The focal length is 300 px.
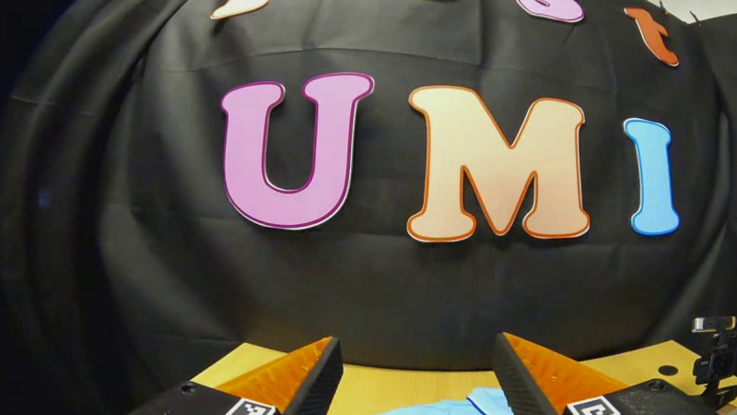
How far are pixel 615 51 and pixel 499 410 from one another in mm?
906

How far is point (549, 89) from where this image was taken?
456mm

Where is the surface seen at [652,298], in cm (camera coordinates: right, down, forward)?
(60.7, 22.8, 38.6)

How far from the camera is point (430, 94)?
1.570 ft

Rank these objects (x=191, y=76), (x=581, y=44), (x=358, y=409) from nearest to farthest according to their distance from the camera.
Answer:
(x=358, y=409) → (x=581, y=44) → (x=191, y=76)

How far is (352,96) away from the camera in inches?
18.51

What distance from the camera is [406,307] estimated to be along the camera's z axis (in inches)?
19.18

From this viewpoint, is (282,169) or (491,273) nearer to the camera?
(491,273)

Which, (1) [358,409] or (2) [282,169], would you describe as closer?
(1) [358,409]

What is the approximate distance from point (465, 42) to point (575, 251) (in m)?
0.512

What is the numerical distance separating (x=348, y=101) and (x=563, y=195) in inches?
16.34

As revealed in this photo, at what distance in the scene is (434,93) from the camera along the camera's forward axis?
47.8 centimetres

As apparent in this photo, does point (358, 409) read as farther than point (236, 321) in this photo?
No

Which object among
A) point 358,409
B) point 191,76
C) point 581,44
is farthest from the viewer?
point 191,76

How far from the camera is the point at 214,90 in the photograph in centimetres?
55.7

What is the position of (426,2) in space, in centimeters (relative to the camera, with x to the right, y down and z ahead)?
(10.6, -54.0, 51.5)

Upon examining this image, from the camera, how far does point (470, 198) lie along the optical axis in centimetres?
45.8

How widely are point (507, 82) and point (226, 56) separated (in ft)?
2.077

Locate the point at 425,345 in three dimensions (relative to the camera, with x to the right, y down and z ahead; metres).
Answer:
(0.096, 0.291, 0.486)

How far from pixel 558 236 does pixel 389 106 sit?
39.5 cm

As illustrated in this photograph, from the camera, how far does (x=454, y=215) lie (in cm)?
46.1

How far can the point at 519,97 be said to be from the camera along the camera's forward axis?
1.521ft

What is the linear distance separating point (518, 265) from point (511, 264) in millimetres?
12
